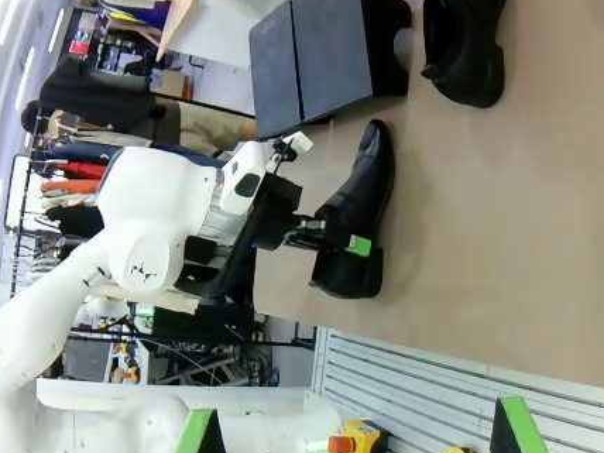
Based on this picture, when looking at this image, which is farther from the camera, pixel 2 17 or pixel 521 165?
pixel 2 17

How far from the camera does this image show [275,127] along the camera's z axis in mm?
1012

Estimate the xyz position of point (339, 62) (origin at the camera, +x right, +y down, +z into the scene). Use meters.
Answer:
(0.055, -0.258, 0.781)

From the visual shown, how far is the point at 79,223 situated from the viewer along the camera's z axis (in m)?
1.84

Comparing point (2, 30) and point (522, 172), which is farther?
point (2, 30)

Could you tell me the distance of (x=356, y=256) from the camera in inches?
28.10

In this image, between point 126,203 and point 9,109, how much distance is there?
5168 mm

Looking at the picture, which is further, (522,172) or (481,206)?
(481,206)

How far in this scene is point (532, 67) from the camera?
1.738 ft

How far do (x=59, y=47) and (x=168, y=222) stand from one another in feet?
19.11

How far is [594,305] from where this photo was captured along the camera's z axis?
16.63 inches

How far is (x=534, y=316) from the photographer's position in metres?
0.49

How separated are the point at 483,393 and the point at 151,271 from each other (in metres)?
0.50

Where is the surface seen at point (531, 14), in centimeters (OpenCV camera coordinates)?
(26.6, -25.9, 53.6)

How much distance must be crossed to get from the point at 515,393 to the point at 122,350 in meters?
3.45

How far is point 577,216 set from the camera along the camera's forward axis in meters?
0.46

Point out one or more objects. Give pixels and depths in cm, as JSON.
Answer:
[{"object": "stand", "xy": [322, 45], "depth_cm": 82.3}]

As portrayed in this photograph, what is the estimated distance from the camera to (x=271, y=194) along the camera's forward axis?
24.36 inches
